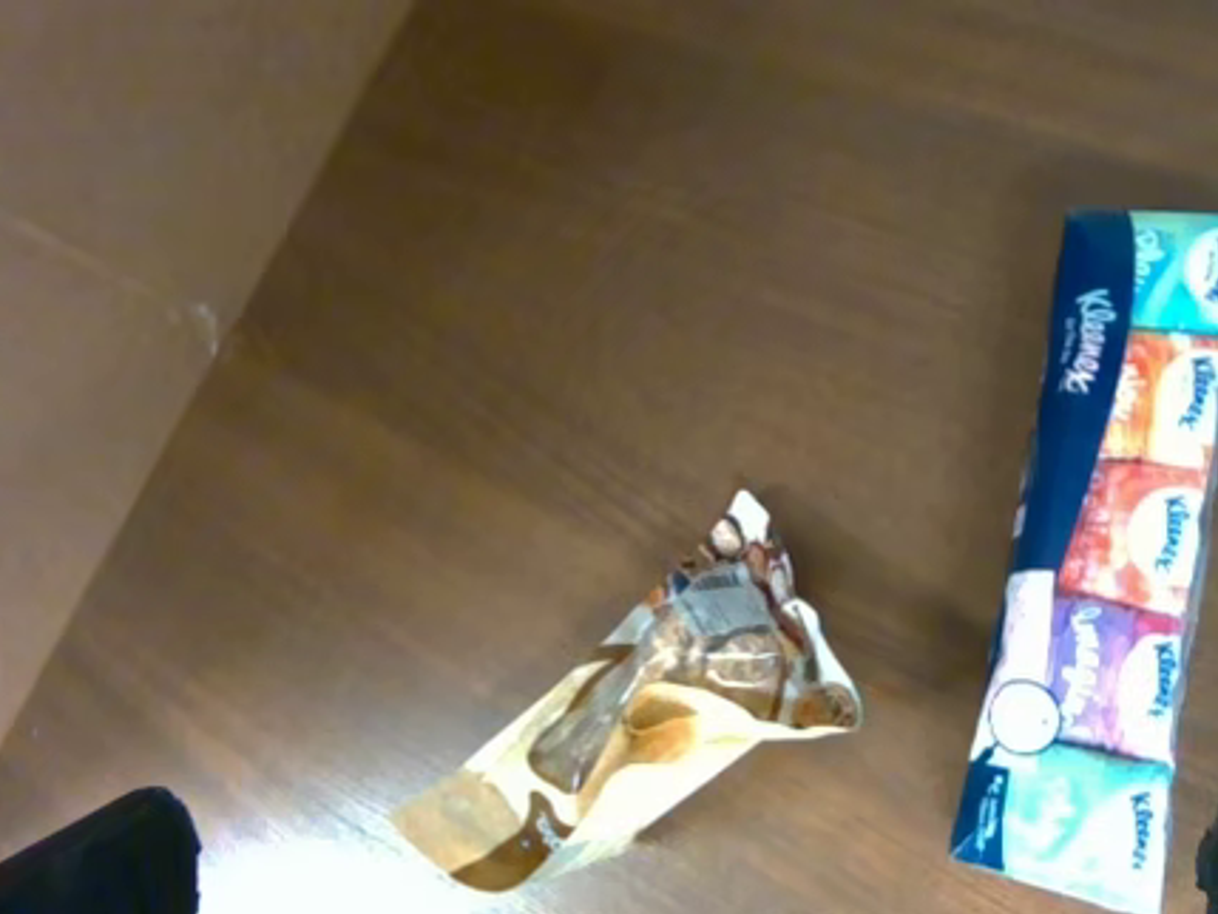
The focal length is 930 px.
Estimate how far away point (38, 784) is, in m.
0.549
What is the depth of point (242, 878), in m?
0.492
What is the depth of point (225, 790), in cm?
50.7
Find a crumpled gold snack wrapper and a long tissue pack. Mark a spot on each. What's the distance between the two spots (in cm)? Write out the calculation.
Crumpled gold snack wrapper: at (657, 696), depth: about 39.4 cm
Long tissue pack: at (1114, 554), depth: about 34.3 cm
Offset in the image plane: about 18.6 cm
Depth offset = 39.4 - 34.3 = 5.1 cm
Total distance = sqrt(offset in the image plane^2 + depth offset^2) = sqrt(18.6^2 + 5.1^2) = 19.3 cm
